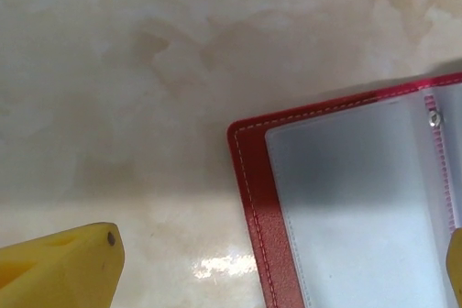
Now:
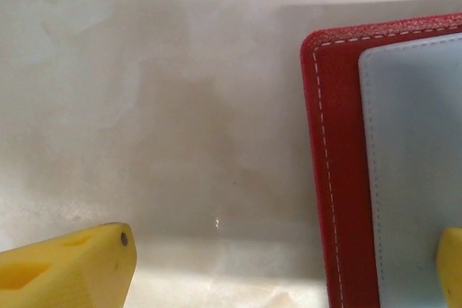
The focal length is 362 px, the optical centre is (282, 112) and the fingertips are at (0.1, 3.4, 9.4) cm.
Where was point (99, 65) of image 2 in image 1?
[43, 158]
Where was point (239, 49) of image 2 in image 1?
[150, 139]
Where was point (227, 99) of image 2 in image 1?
[143, 174]
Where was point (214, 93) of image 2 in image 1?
[133, 171]
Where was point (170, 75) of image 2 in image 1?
[99, 161]
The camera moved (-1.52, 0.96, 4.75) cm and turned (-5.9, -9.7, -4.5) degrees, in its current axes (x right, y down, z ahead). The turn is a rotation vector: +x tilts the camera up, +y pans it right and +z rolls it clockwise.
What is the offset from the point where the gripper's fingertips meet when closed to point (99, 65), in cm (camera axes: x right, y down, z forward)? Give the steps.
Same point in image 1: (43, 158)
Lens distortion: small
Without the rotation = (43, 158) rotated by (5.9, 9.7, 4.5) degrees = (123, 103)
Disparity in y = 103 - 65 = 38 px
Pixels from centre = 103 - 112 = -9 px
Depth = (focal length * move down - pixels from centre * move ahead) / disparity = (362 * 0.96 - (-9) * 4.75) / 38 = (347.52 - (-42.75)) / 38 = 390.27 / 38 = 10.3 cm
Right of the camera = (x - centre x) * depth / focal length = (99 - 282) * 10.3 / 362 = -5.2 cm
Down from the camera = (y - centre y) * depth / focal length = (65 - 112) * 10.3 / 362 = -1.3 cm
From the fingertips = (right, down, depth) - fingertips = (-5.2, -1.3, 10.3) - (0.1, 3.4, 9.4) = (-5.3, -4.7, 0.9) cm
Between the fingers? no
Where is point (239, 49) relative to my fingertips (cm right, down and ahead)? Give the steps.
Same point in image 1: (150, 139)
Lens distortion: small
Without the rotation = (150, 139) rotated by (5.9, 9.7, 4.5) degrees = (216, 94)
Disparity in y = 94 - 49 = 45 px
Pixels from centre = 94 - 112 = -18 px
Depth = (focal length * move down - pixels from centre * move ahead) / disparity = (362 * 0.96 - (-18) * 4.75) / 45 = (347.52 - (-85.5)) / 45 = 433.02 / 45 = 9.6 cm
Right of the camera = (x - centre x) * depth / focal length = (239 - 282) * 9.6 / 362 = -1.1 cm
Down from the camera = (y - centre y) * depth / focal length = (49 - 112) * 9.6 / 362 = -1.7 cm
From the fingertips = (right, down, depth) - fingertips = (-1.1, -1.7, 9.6) - (0.1, 3.4, 9.4) = (-1.2, -5.1, 0.2) cm
Between the fingers? no
